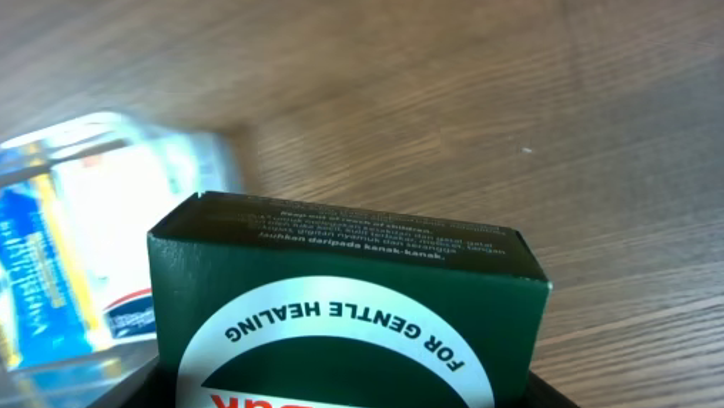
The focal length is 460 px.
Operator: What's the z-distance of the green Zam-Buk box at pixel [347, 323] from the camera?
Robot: I'd say 7.3 centimetres.
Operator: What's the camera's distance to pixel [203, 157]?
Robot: Pixel [203, 157] sits about 25.1 centimetres away.
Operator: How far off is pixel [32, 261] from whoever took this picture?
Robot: That's 26.8 centimetres.
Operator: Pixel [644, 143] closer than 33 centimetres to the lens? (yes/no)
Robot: Yes.
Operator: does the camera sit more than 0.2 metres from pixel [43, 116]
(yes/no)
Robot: Yes.
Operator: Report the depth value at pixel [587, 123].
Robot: 24.4 centimetres or so.
